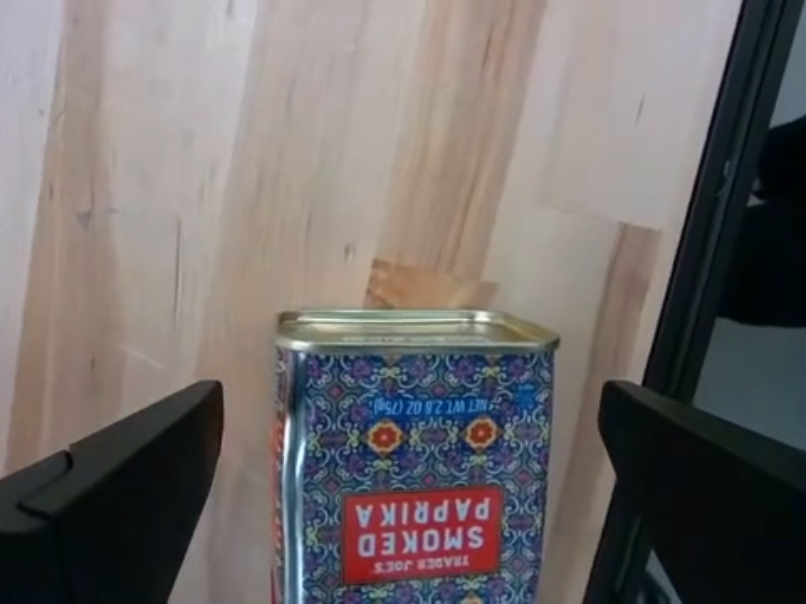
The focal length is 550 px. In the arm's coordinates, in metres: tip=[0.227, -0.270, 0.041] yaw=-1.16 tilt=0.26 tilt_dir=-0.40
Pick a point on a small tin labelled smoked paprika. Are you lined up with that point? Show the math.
Small tin labelled smoked paprika: at (413, 457)
Where the gripper would land: (407, 389)
Gap right in the image ≈ 0.002 m
Gap up in the image ≈ -0.016 m
Image right, in the arm's axes = (cos(yaw), sin(yaw)) = (cos(-1.16), sin(-1.16)) = (0.399, -0.917)
Image up, in the arm's axes = (-sin(yaw), cos(yaw)) = (0.917, 0.399)
Move = gap right · image right + gap up · image up = 0.002 · (0.399, -0.917) + (-0.016) · (0.917, 0.399) = (-0.014, -0.008) m
Goal = tip + move = (0.227, -0.270) + (-0.014, -0.008) = (0.213, -0.278) m
Distance to move = √((-0.014)² + (-0.008)²) = 0.016 m
Lined up (within 0.02 m)? 0.016 < 0.02, so yes
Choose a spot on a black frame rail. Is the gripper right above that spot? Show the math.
Black frame rail: at (707, 286)
Where the gripper would land: (407, 389)
Gap right in the image ≈ 0.115 m
Gap up in the image ≈ 0.013 m
Image right, in the arm's axes = (cos(yaw), sin(yaw)) = (cos(-1.16), sin(-1.16)) = (0.399, -0.917)
Image up, in the arm's axes = (-sin(yaw), cos(yaw)) = (0.917, 0.399)
Move = gap right · image right + gap up · image up = 0.115 · (0.399, -0.917) + 0.013 · (0.917, 0.399) = (0.058, -0.100) m
Goal = tip + move = (0.227, -0.270) + (0.058, -0.100) = (0.285, -0.370) m
Distance to move = √(0.058² + (-0.100)²) = 0.116 m
Lined up (within 0.02 m)? 0.116 ≥ 0.02, so no
